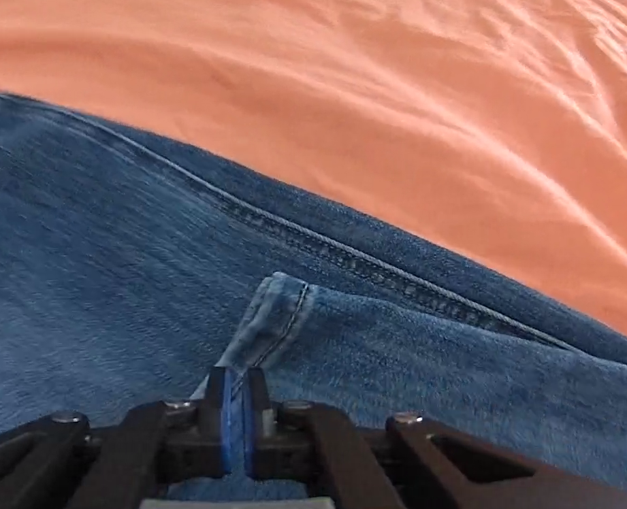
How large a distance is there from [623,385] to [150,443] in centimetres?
19.2

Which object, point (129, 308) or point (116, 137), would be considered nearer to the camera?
point (129, 308)

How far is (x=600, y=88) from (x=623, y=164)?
0.129 m

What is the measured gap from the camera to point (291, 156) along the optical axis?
0.853 feet

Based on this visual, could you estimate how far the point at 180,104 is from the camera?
283mm

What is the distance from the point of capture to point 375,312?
19.2 centimetres

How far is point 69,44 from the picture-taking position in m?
0.327

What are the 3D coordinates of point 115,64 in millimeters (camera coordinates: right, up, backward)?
(-132, 131, -309)

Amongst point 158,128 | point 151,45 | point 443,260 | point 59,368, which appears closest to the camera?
point 59,368

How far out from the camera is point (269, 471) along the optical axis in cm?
8.9

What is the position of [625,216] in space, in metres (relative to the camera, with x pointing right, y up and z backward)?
(0.180, 0.021, -0.249)

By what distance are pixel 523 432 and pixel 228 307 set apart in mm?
125

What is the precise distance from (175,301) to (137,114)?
0.139 metres

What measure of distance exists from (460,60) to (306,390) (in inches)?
10.86

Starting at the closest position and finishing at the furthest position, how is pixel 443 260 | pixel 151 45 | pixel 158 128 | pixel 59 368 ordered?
pixel 59 368
pixel 443 260
pixel 158 128
pixel 151 45

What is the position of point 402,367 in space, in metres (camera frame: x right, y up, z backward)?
(0.034, -0.042, -0.184)

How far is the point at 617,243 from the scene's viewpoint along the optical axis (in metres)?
0.237

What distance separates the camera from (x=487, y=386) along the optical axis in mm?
182

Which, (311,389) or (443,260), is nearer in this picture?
(311,389)

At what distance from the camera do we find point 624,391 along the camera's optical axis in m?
0.179

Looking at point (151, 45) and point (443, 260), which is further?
point (151, 45)

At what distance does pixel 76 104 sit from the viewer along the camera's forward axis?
28.3cm

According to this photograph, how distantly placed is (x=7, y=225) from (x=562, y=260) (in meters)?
0.264
